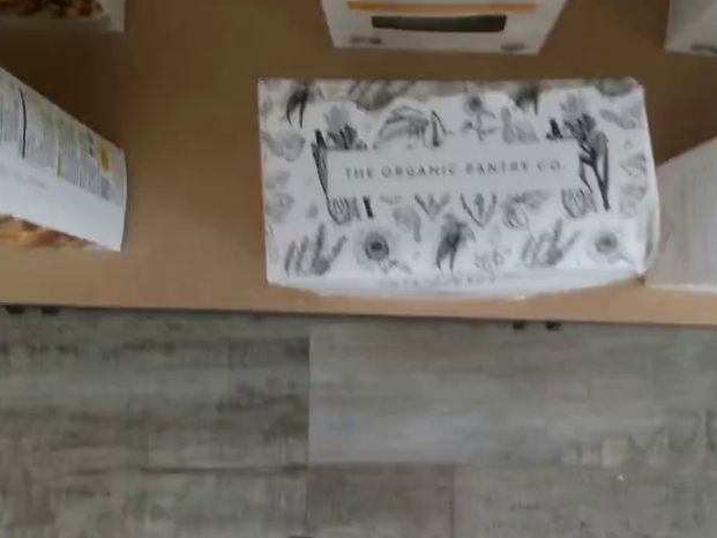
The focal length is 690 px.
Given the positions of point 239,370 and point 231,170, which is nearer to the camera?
point 231,170

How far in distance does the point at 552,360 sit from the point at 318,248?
292mm

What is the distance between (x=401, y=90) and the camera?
0.715 ft

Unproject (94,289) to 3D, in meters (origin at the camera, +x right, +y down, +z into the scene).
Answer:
(-0.152, 0.012, 0.404)

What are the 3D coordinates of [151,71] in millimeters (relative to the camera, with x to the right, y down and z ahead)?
(-120, -115, 413)

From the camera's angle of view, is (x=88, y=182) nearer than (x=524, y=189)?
No

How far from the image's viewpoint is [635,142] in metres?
0.208

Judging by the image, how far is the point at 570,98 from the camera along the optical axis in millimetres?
210

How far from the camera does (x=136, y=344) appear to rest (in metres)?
0.475

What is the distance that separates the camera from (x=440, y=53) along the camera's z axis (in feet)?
1.338

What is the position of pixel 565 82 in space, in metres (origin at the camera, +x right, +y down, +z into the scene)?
(0.063, -0.057, 0.214)

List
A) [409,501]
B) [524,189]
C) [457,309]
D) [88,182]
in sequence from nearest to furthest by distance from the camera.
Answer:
[524,189] < [88,182] < [457,309] < [409,501]

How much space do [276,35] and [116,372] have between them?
244 mm

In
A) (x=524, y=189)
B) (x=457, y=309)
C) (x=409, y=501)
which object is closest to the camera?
(x=524, y=189)

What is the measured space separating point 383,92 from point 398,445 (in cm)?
29.9

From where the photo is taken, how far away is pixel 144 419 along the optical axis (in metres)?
0.471

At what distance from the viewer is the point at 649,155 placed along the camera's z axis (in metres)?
0.209

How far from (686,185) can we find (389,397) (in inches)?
8.93

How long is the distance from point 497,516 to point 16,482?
32.1cm

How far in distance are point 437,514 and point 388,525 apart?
0.108 feet

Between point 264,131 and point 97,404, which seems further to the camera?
point 97,404

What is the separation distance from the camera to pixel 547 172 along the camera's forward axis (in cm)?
21.0

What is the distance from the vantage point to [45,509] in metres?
0.468
